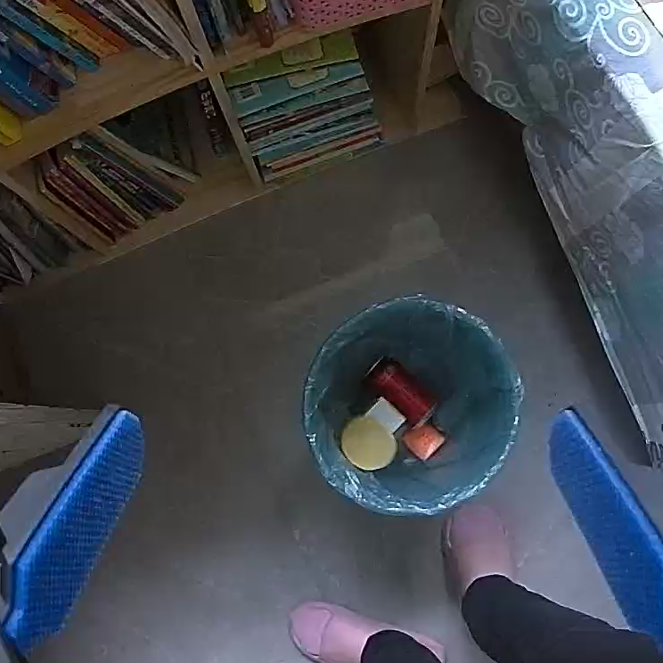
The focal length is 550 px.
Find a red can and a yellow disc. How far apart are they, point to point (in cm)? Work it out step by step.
Red can: pixel (390, 382), depth ~ 78.9 cm
Yellow disc: pixel (366, 442), depth ~ 73.0 cm
Offset in the image plane ~ 8.2 cm
Depth offset = 78.9 - 73.0 = 5.9 cm
Total distance = sqrt(offset in the image plane**2 + depth offset**2) = sqrt(8.2**2 + 5.9**2) = 10.1 cm
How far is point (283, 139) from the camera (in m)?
0.824
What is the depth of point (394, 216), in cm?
93.6
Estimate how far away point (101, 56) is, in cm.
57.7
